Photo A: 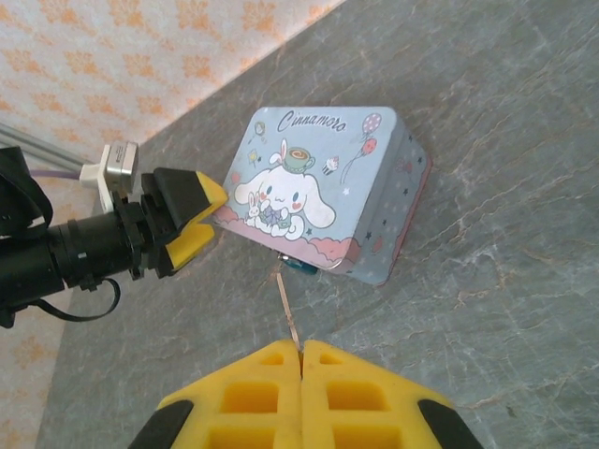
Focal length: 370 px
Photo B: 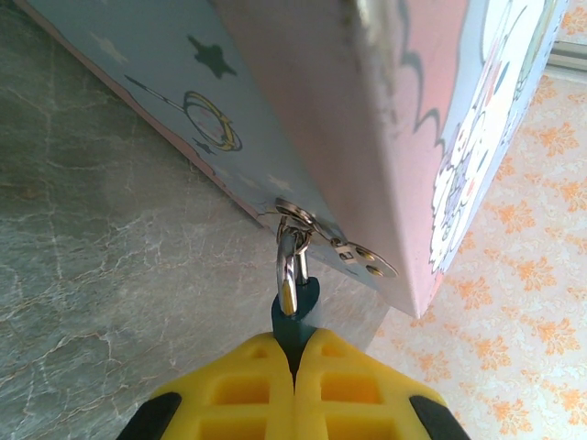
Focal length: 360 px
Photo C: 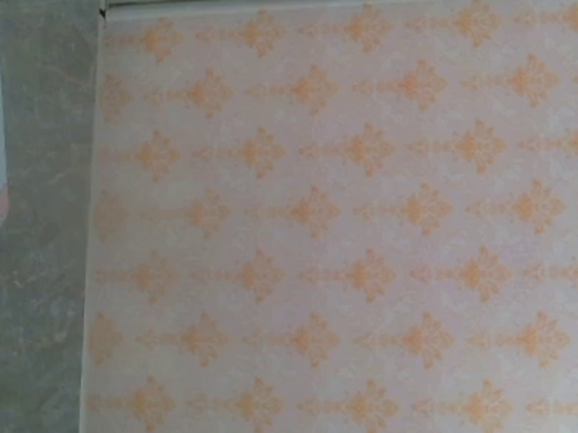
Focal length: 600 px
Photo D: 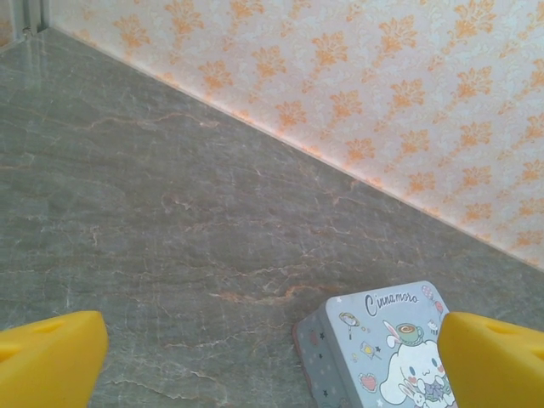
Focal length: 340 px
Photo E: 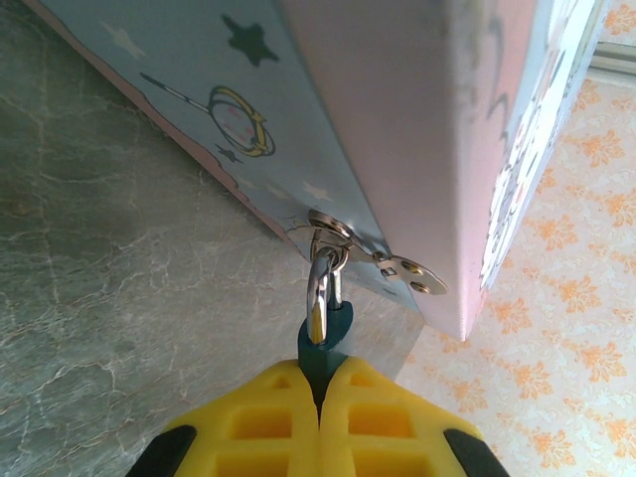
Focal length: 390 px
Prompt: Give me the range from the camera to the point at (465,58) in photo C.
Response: 67.9 centimeters.

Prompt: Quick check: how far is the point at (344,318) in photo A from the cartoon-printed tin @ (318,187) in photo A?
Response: 12.0 centimeters.

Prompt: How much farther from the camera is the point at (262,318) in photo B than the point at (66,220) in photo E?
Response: 12.8 centimeters.

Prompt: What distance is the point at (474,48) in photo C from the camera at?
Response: 67.9 centimeters.

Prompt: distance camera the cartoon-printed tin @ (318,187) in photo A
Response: 28.8 centimeters.

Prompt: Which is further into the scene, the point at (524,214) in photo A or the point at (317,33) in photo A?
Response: The point at (317,33) in photo A.

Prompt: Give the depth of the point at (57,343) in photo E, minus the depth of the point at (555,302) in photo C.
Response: -50.7 centimeters.

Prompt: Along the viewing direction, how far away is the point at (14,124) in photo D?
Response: 37.8 centimeters.

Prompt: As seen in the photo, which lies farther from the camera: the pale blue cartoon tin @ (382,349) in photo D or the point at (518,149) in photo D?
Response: The point at (518,149) in photo D.

